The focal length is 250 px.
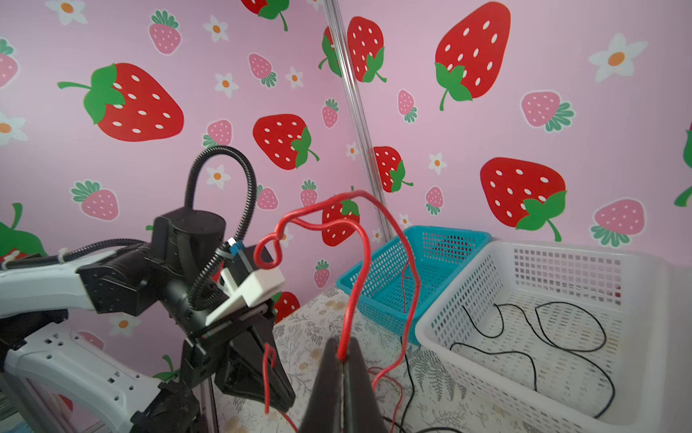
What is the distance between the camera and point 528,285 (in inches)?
21.88

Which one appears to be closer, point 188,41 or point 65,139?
point 65,139

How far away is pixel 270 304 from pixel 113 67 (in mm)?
667

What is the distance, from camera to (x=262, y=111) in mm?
743

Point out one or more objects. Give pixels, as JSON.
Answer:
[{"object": "red cable", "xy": [353, 295]}]

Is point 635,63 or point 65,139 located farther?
point 65,139

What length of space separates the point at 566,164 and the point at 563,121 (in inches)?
3.13

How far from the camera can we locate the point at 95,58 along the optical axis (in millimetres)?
543

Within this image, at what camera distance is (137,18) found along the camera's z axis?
57.5cm

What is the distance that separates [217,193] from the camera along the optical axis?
69.5cm

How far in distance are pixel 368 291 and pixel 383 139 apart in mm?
500

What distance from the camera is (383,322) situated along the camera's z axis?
57.4 centimetres

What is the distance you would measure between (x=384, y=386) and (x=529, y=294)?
0.367 metres

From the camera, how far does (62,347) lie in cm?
35.6

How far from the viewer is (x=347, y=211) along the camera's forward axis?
938 millimetres

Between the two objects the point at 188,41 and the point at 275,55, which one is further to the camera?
the point at 275,55

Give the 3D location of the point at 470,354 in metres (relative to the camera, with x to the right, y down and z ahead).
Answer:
(0.230, 0.239, 0.464)

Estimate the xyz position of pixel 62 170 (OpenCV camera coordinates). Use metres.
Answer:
(-0.619, -0.094, 0.529)
